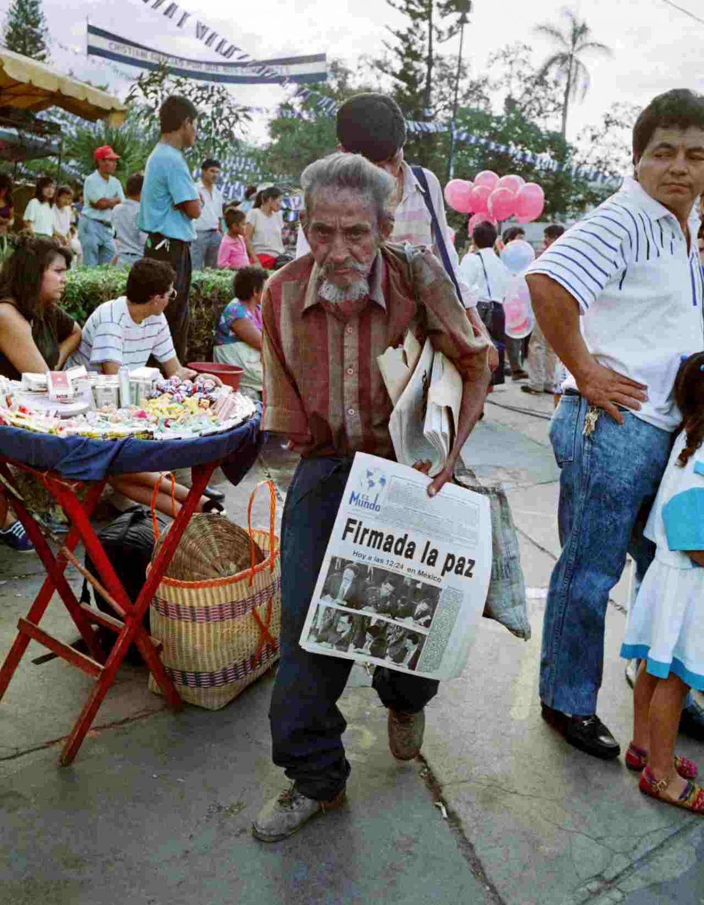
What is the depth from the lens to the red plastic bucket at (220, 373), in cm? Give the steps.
Opposite edges: (188, 363), (239, 387)
Real span across the line of sight ≈ 36.0 cm
Span in pixels = √((239 − 188)² + (387 − 363)²) = 56 px
Focal length ≈ 770 px
Depth = focal length × real span ÷ span in pixels = 770 × 36.0 ÷ 56 = 495.0 cm
